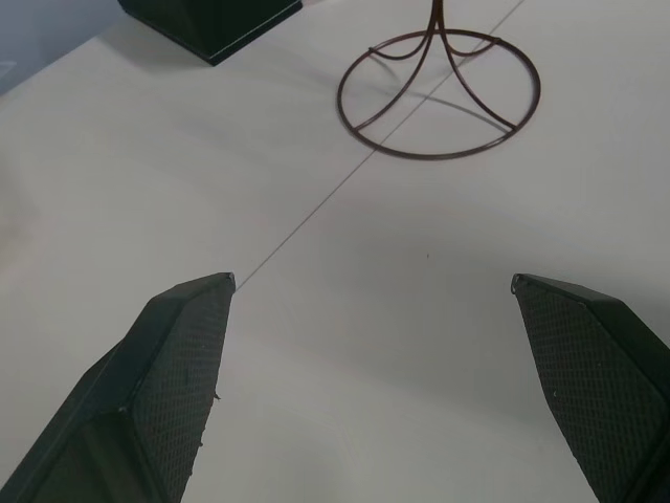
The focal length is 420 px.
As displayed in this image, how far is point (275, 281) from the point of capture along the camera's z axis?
0.29 metres

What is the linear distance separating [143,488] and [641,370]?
76mm

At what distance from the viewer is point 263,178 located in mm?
351

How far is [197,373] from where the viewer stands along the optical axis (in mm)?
77

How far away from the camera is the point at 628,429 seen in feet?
0.21

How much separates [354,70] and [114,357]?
15.63 inches

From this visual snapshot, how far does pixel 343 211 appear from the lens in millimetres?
318

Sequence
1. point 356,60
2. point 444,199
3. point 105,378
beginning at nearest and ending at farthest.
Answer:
point 105,378 < point 444,199 < point 356,60

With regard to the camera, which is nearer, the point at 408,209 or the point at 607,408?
the point at 607,408

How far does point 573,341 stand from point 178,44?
21.40 inches

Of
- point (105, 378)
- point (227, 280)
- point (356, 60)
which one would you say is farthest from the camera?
point (356, 60)

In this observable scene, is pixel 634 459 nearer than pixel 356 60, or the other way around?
pixel 634 459

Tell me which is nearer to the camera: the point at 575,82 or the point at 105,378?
the point at 105,378

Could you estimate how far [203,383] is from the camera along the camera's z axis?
8.0 cm

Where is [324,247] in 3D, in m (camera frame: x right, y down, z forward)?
(-0.008, -0.005, 0.302)

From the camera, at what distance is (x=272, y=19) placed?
1.534ft

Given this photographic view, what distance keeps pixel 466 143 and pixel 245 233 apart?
0.19 metres

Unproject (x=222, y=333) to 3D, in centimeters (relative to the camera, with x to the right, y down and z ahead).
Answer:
(-2.5, 1.8, 9.3)

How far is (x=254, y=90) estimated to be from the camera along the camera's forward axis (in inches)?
16.54

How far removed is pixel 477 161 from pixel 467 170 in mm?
12

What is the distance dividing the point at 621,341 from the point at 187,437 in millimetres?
75

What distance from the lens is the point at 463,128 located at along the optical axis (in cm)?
34.0

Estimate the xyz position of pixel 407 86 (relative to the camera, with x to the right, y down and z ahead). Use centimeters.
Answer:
(6.6, -15.4, 37.6)
